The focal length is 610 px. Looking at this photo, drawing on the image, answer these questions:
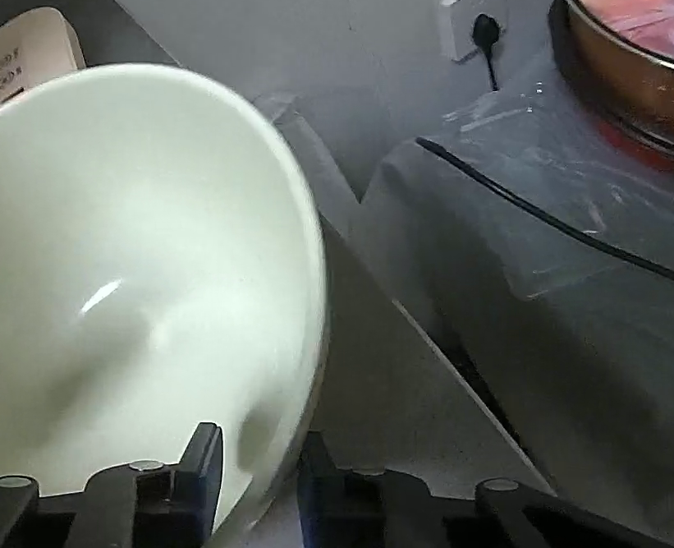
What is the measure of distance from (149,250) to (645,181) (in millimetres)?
403

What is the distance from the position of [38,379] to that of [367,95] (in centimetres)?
47.5

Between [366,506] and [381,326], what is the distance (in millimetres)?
94

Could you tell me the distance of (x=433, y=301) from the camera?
0.517m

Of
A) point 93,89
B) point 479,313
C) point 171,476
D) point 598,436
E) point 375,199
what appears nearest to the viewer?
point 171,476

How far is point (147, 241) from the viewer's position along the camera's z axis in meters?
0.167

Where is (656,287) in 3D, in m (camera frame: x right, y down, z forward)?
(0.234, 0.008, 0.401)

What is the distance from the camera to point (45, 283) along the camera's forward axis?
0.559 feet

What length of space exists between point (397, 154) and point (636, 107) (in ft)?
0.659

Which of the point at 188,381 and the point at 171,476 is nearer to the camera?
the point at 171,476

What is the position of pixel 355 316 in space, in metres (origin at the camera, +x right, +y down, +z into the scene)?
(0.006, 0.013, 0.185)

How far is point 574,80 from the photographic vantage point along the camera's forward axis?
44.1cm

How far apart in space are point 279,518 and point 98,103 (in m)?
0.124

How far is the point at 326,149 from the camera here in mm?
591

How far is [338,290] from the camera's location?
19.0cm

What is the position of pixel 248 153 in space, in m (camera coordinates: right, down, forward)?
(-0.019, -0.026, 0.127)

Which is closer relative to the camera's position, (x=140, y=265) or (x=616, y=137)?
(x=140, y=265)

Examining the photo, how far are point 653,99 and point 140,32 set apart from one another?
1.125ft

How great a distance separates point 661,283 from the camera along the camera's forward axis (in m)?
0.401

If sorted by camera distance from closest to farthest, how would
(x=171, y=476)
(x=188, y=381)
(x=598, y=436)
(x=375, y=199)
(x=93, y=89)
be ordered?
(x=171, y=476), (x=93, y=89), (x=188, y=381), (x=598, y=436), (x=375, y=199)

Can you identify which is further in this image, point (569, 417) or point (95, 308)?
point (569, 417)

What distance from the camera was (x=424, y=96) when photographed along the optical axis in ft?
2.062

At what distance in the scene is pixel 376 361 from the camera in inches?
6.99
